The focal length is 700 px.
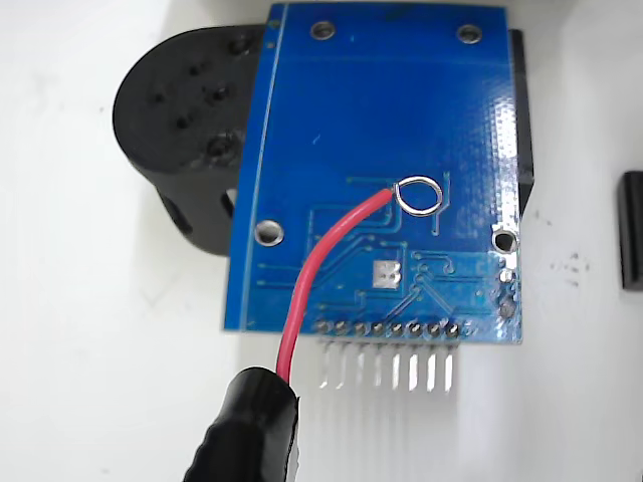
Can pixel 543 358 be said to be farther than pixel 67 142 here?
No

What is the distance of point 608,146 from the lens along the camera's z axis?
0.886 feet

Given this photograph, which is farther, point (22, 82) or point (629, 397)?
point (22, 82)

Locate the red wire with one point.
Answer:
(306, 276)

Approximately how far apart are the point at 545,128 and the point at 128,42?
0.690 ft

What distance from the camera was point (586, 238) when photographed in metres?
0.258

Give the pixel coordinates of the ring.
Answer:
(417,194)

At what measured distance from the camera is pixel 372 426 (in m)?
0.245

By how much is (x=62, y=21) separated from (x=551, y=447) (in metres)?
0.331

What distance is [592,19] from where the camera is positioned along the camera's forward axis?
11.60 inches

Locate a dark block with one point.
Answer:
[633, 231]

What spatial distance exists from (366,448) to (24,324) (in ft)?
0.526

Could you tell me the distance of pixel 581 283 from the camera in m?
0.252

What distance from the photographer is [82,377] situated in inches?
10.48

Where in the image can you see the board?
(382,121)

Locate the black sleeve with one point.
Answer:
[252, 427]

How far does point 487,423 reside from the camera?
239mm

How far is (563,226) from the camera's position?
0.857 feet

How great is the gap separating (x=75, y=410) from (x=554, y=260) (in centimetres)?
20.3

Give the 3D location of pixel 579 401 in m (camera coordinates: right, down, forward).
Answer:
(0.088, 0.058, 0.236)

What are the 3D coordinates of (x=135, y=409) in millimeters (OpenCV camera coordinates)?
(-82, 66, 259)
